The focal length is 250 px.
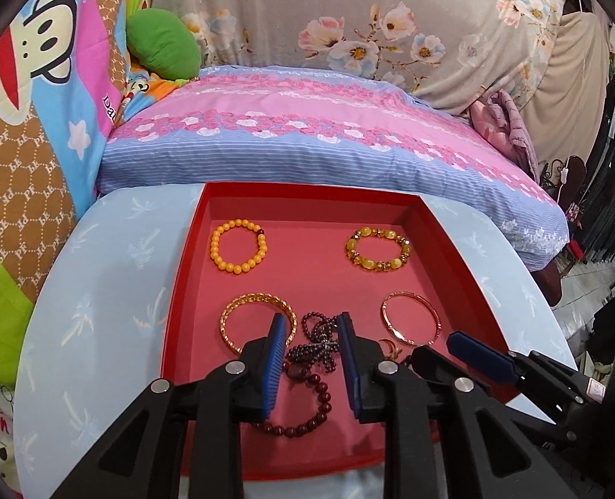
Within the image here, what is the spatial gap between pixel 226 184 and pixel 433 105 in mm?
1161

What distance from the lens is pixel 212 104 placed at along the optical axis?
44.9 cm

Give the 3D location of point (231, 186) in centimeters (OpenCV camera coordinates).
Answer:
(-7.5, -6.2, 23.7)

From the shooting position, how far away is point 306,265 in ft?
0.784

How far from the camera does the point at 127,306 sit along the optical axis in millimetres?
176

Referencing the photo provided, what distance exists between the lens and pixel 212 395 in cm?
6.2

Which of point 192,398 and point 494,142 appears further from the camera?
point 494,142

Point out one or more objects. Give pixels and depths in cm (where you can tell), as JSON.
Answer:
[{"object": "dark red round-bead bracelet", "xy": [307, 410]}, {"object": "tangled dark purple bead necklace", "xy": [321, 342]}, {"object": "shallow red tray", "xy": [187, 274], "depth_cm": 17.2}]

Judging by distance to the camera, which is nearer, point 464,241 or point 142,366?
point 142,366

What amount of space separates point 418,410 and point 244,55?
116.5cm

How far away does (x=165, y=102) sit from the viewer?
1.495 feet

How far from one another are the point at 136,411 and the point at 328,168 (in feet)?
1.225

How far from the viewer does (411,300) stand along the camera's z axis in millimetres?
227

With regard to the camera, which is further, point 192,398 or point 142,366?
point 142,366

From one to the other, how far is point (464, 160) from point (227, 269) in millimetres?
569

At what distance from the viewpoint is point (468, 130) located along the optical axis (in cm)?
85.7

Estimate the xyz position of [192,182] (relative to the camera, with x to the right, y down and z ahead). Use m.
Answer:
(-0.174, -0.102, 0.347)

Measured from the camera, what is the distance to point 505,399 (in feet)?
0.400
